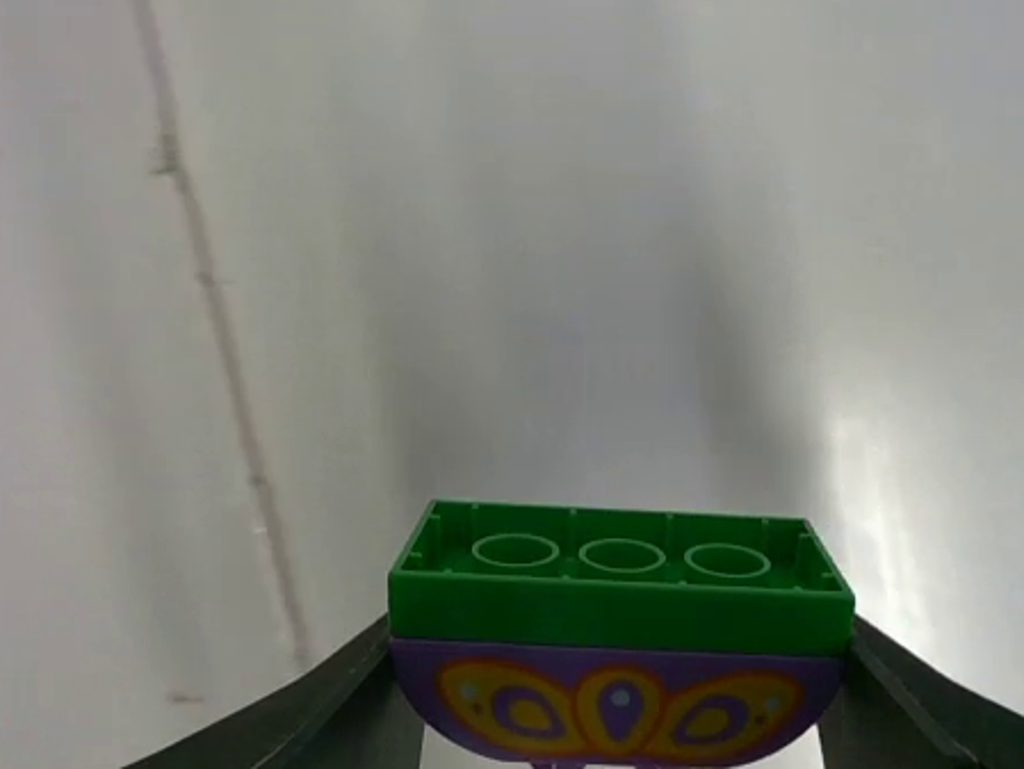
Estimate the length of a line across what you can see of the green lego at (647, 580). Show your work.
Physical size ≈ 6.2 cm
Edge pixels: (394, 568), (849, 590)
Apparent size = √((849 − 394)² + (590 − 568)²) = 456 px
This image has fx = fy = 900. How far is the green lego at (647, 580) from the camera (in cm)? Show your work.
Distance = focal length × physical size / apparent size = 900 × 6.2 / 456 = 12.2 cm
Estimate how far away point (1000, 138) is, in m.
0.247
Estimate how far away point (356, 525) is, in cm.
27.7
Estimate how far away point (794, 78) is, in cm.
25.1
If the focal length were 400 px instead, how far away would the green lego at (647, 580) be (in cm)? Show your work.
Distance = focal length × physical size / apparent size = 400 × 6.2 / 456 = 5.4 cm
